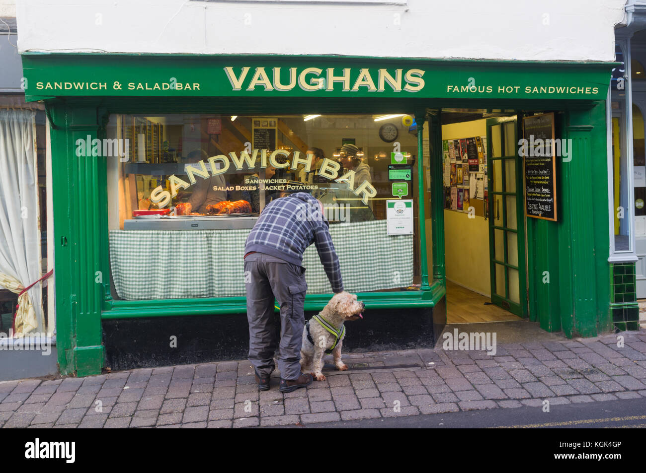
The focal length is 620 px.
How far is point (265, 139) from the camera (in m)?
6.508
